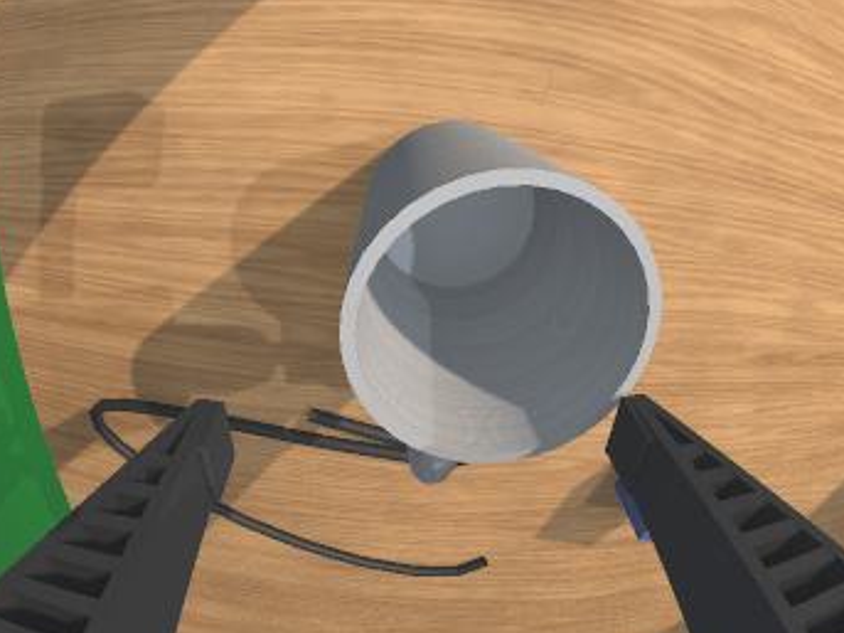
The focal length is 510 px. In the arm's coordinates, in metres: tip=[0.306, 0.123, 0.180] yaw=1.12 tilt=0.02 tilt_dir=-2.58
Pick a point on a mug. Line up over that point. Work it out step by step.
Mug: pixel (493, 301)
Going straight down, the gripper lands at: (412, 267)
Error right in the image ≈ 0.028 m
Error up in the image ≈ -0.005 m
Image right, in the arm's axes = (cos(yaw), sin(yaw)) = (cos(1.12), sin(1.12)) = (0.436, 0.900)
Image up, in the arm's axes = (-sin(yaw), cos(yaw)) = (-0.900, 0.436)
Move = error right * image right + error up * image up = 0.028 * (0.436, 0.900) + (-0.005) * (-0.900, 0.436) = (0.017, 0.023) m
Goal = tip + move = (0.306, 0.123) + (0.017, 0.023) = (0.323, 0.146) m
Distance to move = sqrt(0.017^2 + 0.023^2) = 0.029 m
Lined up before the move (within 0.02 m)? 0.029 >= 0.02, so no
